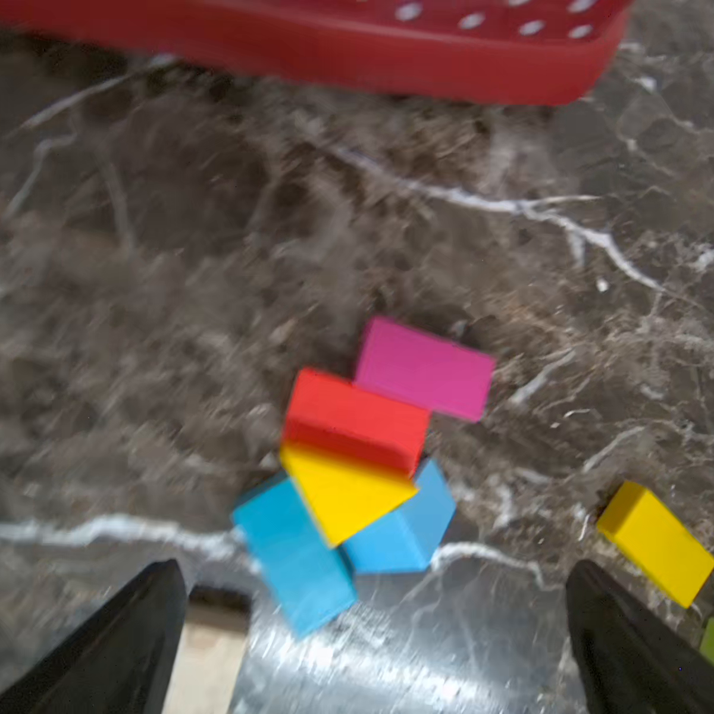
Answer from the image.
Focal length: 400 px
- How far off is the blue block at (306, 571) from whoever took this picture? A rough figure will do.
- 0.17 m
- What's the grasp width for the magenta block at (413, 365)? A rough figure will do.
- 0.03 m
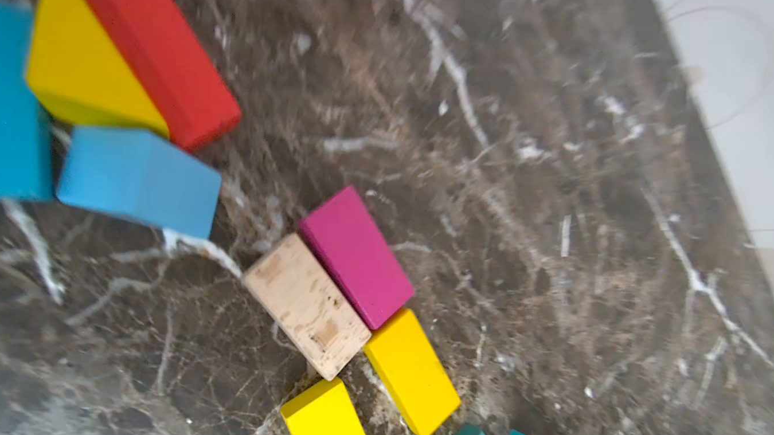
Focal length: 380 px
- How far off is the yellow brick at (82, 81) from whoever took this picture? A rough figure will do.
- 0.12 m
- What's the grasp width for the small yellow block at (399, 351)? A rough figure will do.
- 0.03 m
